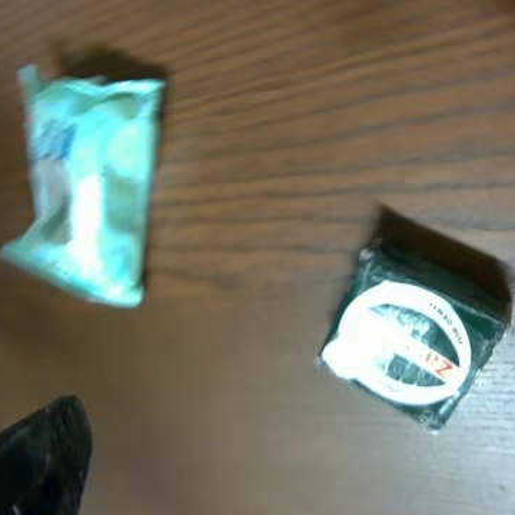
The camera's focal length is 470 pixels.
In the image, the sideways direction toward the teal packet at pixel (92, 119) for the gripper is left.
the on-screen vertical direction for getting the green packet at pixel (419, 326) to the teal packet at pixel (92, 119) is up
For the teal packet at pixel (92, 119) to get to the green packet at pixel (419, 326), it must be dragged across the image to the right.
